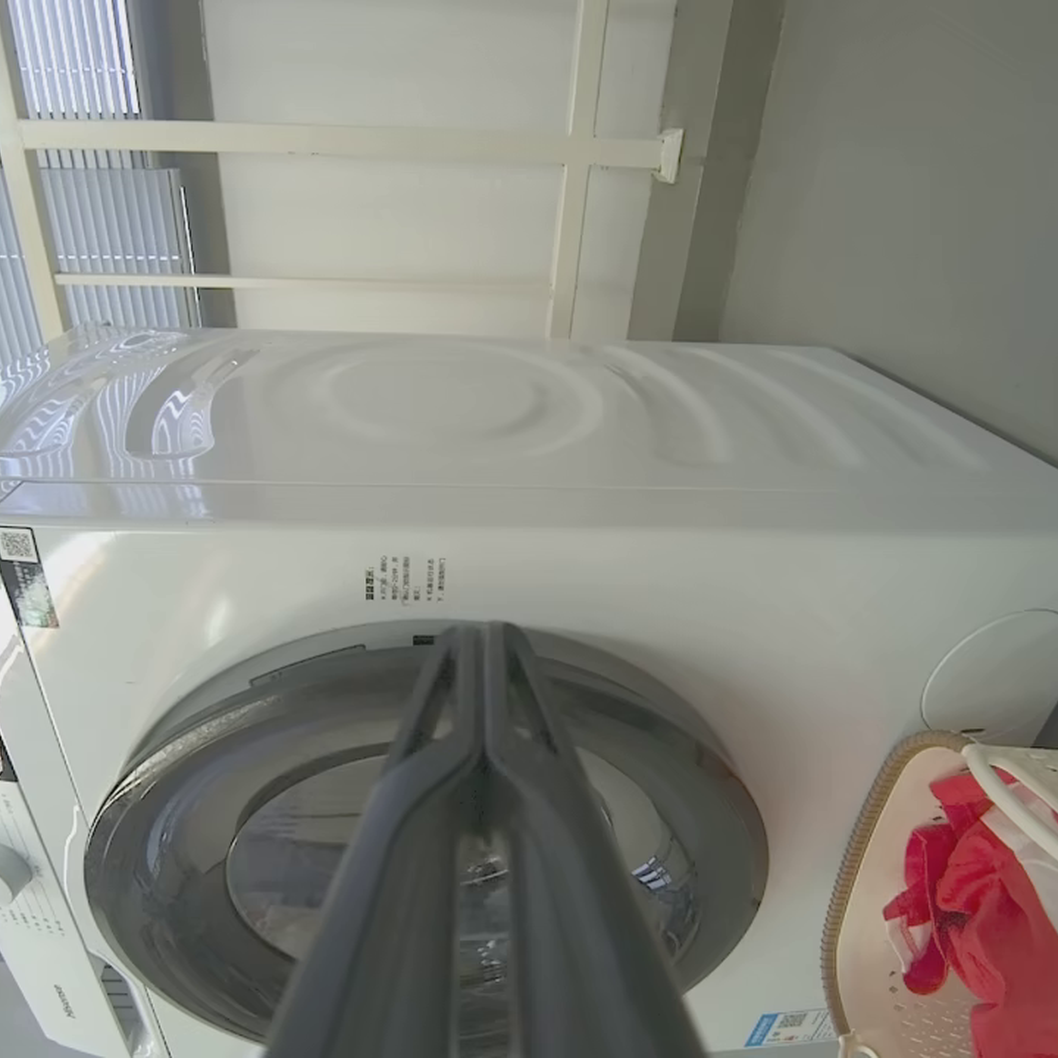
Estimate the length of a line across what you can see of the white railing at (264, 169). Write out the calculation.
Actual span ~ 86.8 cm
Endpoints: (2, 169), (676, 169)
Span in pixels = 676 - 2 = 674 px
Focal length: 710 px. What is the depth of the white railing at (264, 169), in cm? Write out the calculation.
Distance from the camera = focal length * actual span / span in pixels = 710 * 86.8 / 674 = 91.4 cm
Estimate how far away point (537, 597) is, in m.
0.389
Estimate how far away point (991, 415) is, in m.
0.523
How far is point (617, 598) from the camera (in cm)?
39.1
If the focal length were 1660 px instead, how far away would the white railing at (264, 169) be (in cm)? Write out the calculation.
Distance from the camera = focal length * actual span / span in pixels = 1660 * 86.8 / 674 = 213.8 cm
